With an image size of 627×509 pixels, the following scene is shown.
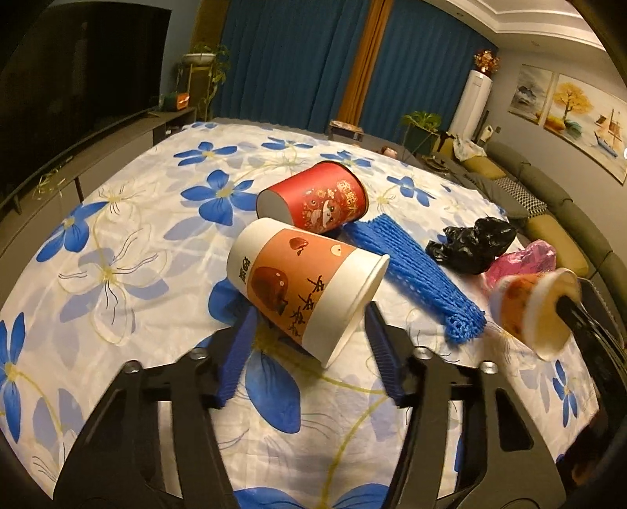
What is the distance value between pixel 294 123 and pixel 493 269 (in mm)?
3090

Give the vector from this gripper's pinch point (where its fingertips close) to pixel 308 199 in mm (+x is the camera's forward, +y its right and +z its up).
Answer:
(53, -1, 73)

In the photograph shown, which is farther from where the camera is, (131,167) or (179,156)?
(179,156)

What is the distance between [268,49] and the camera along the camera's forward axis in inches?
83.32

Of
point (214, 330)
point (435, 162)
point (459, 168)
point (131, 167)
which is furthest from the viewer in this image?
point (459, 168)

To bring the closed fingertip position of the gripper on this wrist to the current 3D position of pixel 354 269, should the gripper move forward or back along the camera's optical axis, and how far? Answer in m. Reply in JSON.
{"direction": "back", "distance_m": 0.022}

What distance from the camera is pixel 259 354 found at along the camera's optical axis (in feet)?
0.43

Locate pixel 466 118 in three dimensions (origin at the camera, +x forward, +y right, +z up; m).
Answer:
(2.268, 2.031, 1.705)

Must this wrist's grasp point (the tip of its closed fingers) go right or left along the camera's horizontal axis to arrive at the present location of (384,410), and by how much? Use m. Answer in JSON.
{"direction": "right", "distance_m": 0.046}

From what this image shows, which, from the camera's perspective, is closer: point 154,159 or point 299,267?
point 299,267

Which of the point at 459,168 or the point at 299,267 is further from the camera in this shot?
the point at 459,168

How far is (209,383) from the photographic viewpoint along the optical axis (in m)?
0.06

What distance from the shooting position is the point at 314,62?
7.381 ft

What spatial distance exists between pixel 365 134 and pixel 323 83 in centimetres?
135.2

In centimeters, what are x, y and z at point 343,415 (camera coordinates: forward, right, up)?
(11.4, 1.9, -9.7)

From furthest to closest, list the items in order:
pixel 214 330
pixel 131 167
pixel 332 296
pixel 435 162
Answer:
pixel 435 162 > pixel 131 167 > pixel 214 330 > pixel 332 296

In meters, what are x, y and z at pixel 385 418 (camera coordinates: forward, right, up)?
(0.114, 0.046, -0.104)

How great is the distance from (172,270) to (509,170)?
2.83 metres

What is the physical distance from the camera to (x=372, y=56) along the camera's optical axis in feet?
7.06

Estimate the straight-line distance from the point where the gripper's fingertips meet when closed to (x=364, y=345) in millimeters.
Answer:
54

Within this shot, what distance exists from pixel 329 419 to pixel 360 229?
17.2 cm

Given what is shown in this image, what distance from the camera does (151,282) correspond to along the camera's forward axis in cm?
14.6

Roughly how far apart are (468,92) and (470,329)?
3.45 meters

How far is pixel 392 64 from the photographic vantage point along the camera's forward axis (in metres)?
2.19

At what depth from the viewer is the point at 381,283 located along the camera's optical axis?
20.1cm

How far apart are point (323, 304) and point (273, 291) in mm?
29

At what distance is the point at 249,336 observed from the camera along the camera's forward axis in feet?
0.33
